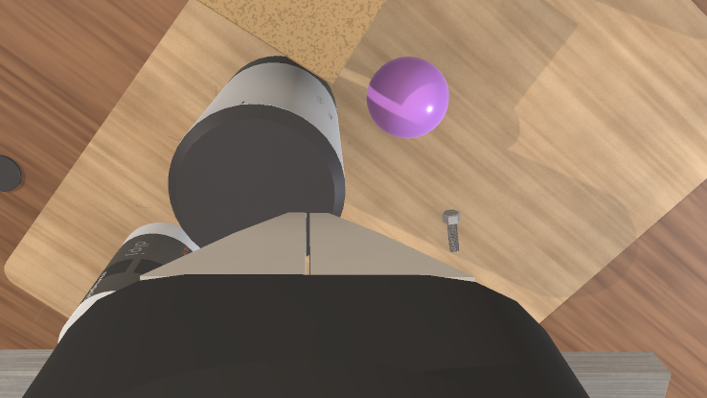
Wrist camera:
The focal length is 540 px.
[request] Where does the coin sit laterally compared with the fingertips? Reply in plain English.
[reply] Measured left/right from the fingertips, the coin sits 7.3 inches left.
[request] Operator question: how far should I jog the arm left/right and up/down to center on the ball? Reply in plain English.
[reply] The gripper is lined up with the ball once it moves 1.9 inches right and 0.2 inches up.
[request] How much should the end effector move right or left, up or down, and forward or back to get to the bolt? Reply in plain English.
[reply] The move that takes the tool tip to the bolt, in its own frame, is 3.4 inches right, 3.4 inches down and 6.4 inches forward.
